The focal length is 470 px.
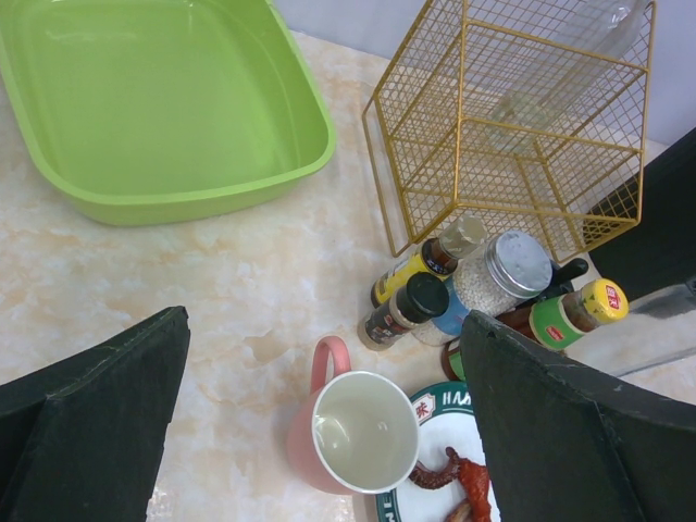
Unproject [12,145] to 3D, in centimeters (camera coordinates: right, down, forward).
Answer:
(-31.5, -10.9, 41.8)

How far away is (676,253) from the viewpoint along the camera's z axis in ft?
1.905

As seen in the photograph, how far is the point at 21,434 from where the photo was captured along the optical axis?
2.60 inches

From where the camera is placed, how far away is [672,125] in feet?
2.884

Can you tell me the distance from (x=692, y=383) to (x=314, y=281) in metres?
0.528

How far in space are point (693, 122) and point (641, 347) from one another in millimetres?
690

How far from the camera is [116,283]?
0.400 m

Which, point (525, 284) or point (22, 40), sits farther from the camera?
point (22, 40)

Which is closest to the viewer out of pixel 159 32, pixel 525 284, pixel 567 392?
pixel 567 392

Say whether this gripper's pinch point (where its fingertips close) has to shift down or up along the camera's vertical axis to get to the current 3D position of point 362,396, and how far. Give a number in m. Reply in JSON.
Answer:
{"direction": "down", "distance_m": 0.086}

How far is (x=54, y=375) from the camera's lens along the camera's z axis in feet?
0.287

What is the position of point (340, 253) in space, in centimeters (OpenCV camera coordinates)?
(-0.9, -0.8, 51.0)

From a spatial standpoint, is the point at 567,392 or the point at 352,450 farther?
the point at 352,450

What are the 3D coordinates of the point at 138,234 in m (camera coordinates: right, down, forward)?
(-0.197, -0.025, 0.428)

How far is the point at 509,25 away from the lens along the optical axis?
26.73 inches

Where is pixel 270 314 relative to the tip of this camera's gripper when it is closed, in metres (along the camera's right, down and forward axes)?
(-0.066, 0.032, 0.297)

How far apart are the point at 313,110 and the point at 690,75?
0.668m

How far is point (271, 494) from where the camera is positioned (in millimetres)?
376

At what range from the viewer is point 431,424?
0.454 m

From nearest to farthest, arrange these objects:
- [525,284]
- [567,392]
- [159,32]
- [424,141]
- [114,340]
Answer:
[567,392]
[114,340]
[525,284]
[159,32]
[424,141]

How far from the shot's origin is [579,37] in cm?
50.9

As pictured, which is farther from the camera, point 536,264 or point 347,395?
point 536,264

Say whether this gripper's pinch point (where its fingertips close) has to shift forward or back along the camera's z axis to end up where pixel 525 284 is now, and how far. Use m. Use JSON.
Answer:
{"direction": "forward", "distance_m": 0.234}

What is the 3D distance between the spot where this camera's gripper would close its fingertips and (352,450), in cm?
28.0

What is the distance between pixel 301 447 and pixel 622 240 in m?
0.518

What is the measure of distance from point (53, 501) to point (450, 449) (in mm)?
409

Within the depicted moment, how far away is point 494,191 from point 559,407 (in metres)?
0.603
